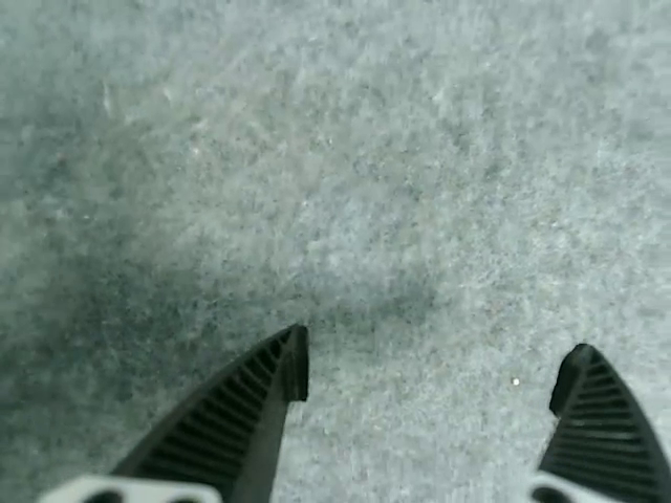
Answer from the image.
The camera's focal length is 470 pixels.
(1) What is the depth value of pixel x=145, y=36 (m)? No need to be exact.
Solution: I'd estimate 0.17 m.
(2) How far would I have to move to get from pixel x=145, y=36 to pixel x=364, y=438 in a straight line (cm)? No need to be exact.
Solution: Just about 16 cm.
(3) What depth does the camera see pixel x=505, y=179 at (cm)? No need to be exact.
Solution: It's 16 cm away.
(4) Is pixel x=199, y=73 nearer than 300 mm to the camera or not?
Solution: Yes
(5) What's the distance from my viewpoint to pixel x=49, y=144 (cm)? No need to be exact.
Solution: It's roughly 16 cm from the lens.
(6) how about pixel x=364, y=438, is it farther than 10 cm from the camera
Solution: Yes
